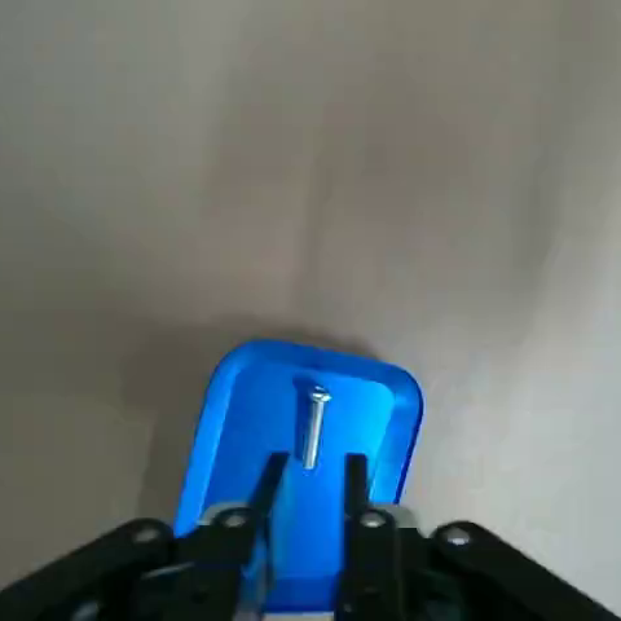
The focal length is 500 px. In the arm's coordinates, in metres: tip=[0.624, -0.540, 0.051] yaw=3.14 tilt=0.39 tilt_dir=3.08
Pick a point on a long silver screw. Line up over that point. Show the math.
Long silver screw: at (312, 423)
Going straight down, the gripper lands at: (292, 442)
Gap right in the image ≈ 0.007 m
Gap up in the image ≈ 0.007 m
Image right, in the arm's axes = (cos(yaw), sin(yaw)) = (cos(3.14), sin(3.14)) = (-1.000, 0.002)
Image up, in the arm's axes = (-sin(yaw), cos(yaw)) = (-0.002, -1.000)
Move = gap right * image right + gap up * image up = 0.007 * (-1.000, 0.002) + 0.007 * (-0.002, -1.000) = (-0.007, -0.007) m
Goal = tip + move = (0.624, -0.540) + (-0.007, -0.007) = (0.617, -0.547) m
Distance to move = sqrt((-0.007)^2 + (-0.007)^2) = 0.010 m
Already lined up (within 0.02 m)? 0.010 < 0.02, so yes
